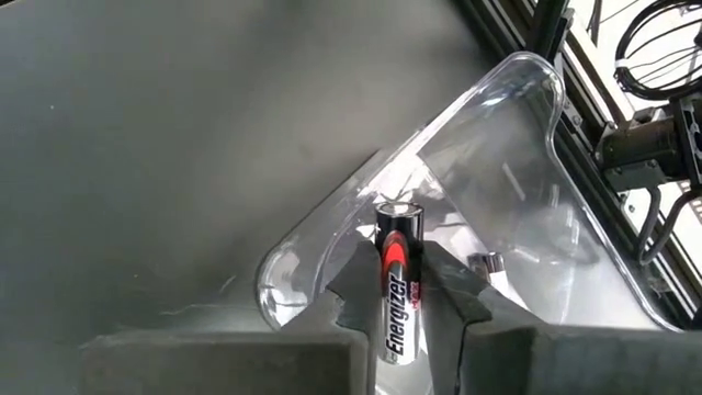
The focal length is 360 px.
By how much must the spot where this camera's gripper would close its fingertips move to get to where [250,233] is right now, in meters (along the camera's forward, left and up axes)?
(0.092, 0.069, -0.001)

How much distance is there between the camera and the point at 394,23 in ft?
0.938

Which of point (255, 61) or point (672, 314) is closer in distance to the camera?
point (255, 61)

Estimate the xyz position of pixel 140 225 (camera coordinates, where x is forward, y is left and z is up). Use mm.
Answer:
(177, 106, -13)

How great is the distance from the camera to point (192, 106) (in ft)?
0.657

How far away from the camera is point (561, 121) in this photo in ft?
1.081

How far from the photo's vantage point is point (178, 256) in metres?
0.182

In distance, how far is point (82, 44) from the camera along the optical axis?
7.06 inches

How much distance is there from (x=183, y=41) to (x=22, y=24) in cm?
7.0

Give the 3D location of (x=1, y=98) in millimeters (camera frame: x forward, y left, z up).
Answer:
(160, 159, 46)

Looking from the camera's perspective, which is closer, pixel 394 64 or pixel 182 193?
pixel 182 193

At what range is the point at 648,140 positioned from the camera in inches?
12.12

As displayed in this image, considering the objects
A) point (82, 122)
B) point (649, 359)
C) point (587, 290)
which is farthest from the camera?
point (587, 290)

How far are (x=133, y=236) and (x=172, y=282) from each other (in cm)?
3.0

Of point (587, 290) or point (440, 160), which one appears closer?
point (440, 160)

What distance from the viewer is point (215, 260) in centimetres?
19.0

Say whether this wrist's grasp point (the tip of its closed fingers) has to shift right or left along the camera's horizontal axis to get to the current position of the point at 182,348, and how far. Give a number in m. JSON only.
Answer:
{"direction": "left", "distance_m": 0.028}

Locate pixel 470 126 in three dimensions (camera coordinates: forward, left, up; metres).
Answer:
(0.288, -0.095, 0.059)

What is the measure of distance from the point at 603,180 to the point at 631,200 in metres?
0.042

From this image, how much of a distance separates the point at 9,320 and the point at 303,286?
0.423ft

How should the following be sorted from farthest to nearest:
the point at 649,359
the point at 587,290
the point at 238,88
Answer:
1. the point at 587,290
2. the point at 238,88
3. the point at 649,359

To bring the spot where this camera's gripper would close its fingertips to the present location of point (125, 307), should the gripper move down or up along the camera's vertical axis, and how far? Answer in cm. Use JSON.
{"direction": "down", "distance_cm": 3.3}

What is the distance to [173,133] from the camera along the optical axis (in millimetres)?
193

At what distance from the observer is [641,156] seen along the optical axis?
0.312 metres

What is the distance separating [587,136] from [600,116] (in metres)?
0.025

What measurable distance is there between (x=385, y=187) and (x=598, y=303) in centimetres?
26.4

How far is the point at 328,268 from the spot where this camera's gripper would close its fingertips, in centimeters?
11.1
